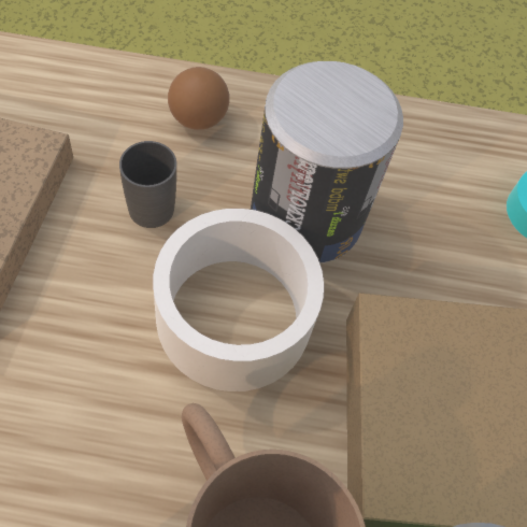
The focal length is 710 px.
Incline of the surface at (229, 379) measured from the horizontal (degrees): 90
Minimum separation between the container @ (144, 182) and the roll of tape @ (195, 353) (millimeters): 29
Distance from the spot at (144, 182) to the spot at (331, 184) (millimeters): 143
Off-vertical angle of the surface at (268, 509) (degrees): 90
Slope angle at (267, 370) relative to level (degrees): 90
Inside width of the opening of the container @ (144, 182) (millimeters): 32
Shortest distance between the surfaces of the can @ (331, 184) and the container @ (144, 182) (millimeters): 47
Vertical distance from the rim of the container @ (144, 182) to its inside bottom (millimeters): 43
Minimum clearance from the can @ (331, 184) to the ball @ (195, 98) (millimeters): 51
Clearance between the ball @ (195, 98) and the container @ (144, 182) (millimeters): 45
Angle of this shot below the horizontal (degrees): 61
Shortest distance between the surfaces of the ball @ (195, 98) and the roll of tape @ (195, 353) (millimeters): 88
